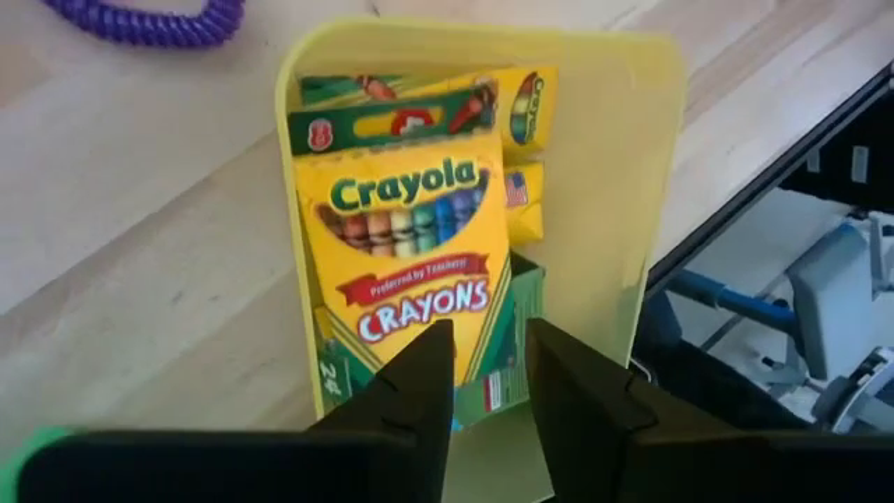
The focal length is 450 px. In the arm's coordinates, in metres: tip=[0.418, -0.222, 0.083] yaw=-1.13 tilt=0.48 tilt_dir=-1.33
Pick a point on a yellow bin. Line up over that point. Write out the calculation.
Yellow bin: pixel (655, 182)
Spot straight below the gripper: (403, 246)
Offset right in the picture ≈ 0.087 m
Offset up in the picture ≈ 0.019 m
Picture right, in the arm's axes = (cos(yaw), sin(yaw)) = (cos(-1.13), sin(-1.13)) = (0.427, -0.904)
Picture up, in the arm's axes = (-sin(yaw), cos(yaw)) = (0.904, 0.427)
Move = offset right * picture right + offset up * picture up = 0.087 * (0.427, -0.904) + 0.019 * (0.904, 0.427) = (0.054, -0.071) m
New position = tip + move = (0.418, -0.222) + (0.054, -0.071) = (0.472, -0.293) m
Distance to move = sqrt(0.054^2 + (-0.071)^2) = 0.089 m
Lined up before moving (within 0.02 m)? 0.089 >= 0.02, so no
